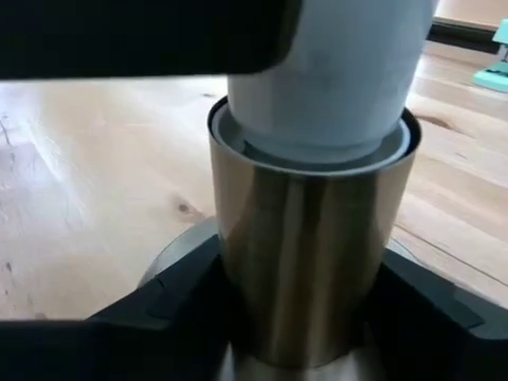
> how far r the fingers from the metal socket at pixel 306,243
4.6 centimetres
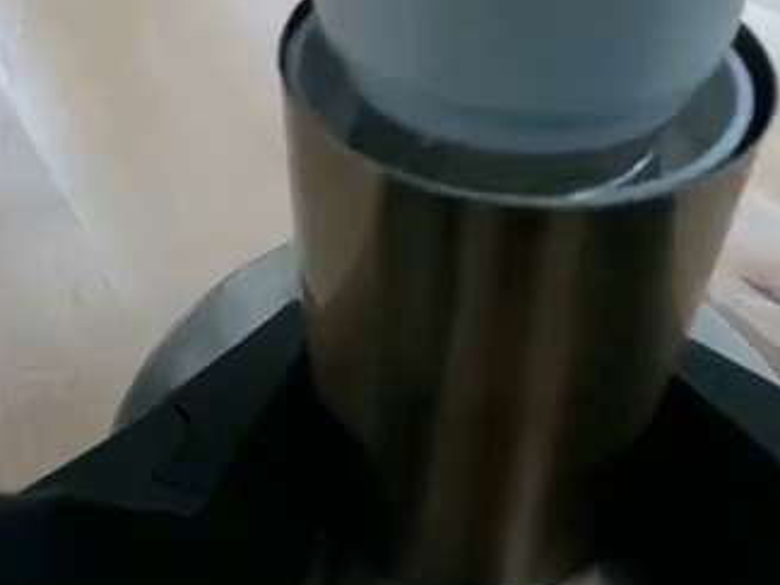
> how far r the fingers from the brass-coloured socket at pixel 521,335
4.8 centimetres
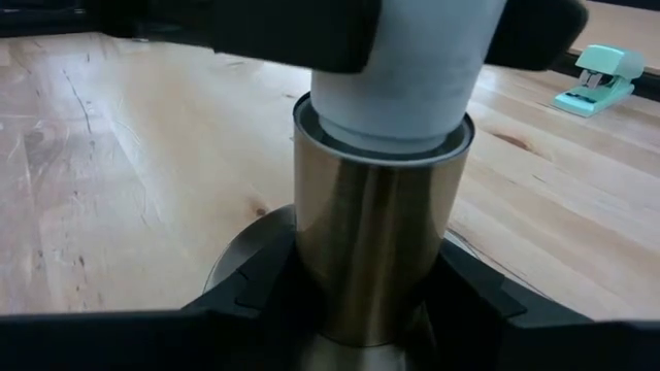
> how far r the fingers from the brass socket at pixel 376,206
4.8 centimetres
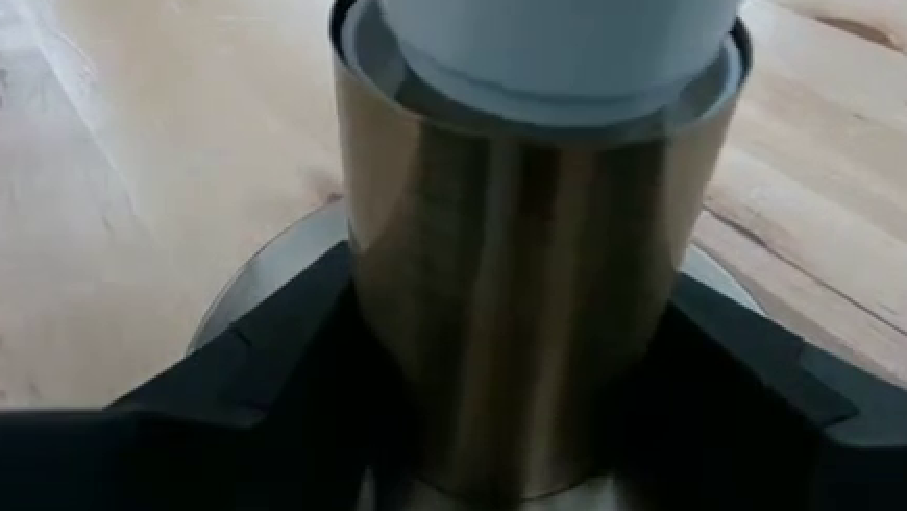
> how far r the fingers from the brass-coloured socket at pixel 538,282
4.7 centimetres
